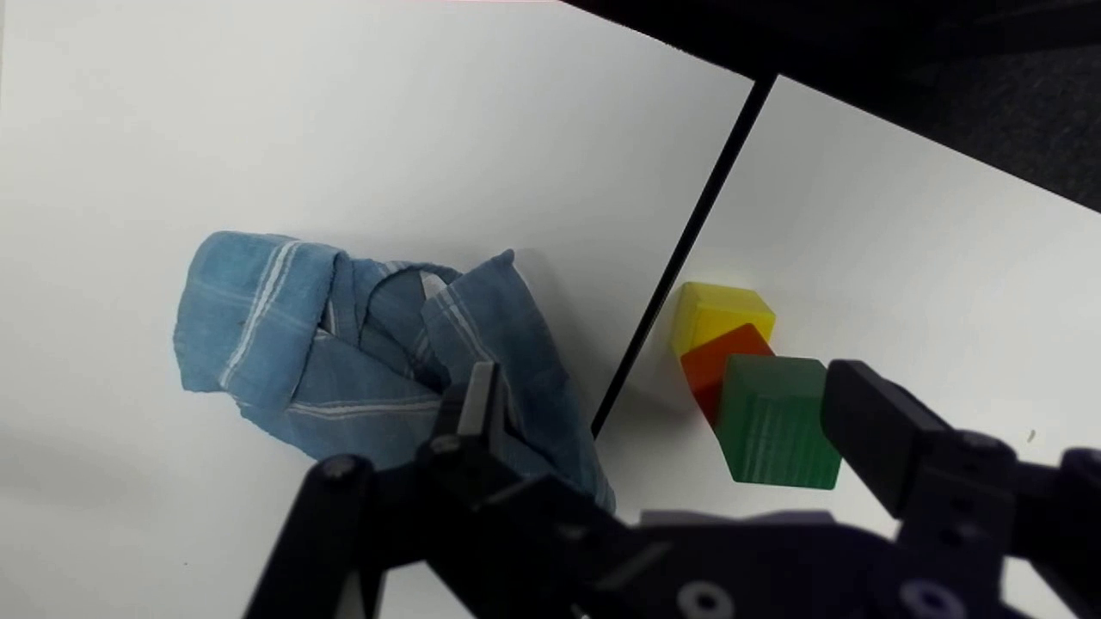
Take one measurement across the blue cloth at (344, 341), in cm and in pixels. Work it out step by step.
Actual span ≈ 26.8 cm
Endpoints: (178, 313), (570, 381)
Span in the image = √((570 - 178)² + (381 - 313)²) = 398 px
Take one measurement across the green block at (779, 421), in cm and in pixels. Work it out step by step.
Actual span ≈ 6.7 cm
Endpoints: (775, 484), (784, 357)
Span in the image = √((784 - 775)² + (484 - 357)²) = 127 px
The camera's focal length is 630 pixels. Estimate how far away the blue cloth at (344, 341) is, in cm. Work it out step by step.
Distance = focal length × actual span / span in the image = 630 × 26.8 / 398 = 42.4 cm
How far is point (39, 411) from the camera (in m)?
0.51
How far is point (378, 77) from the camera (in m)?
0.40
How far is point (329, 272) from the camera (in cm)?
40.7
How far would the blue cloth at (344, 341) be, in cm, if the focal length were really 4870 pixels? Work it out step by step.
Distance = focal length × actual span / span in the image = 4870 × 26.8 / 398 = 327.9 cm
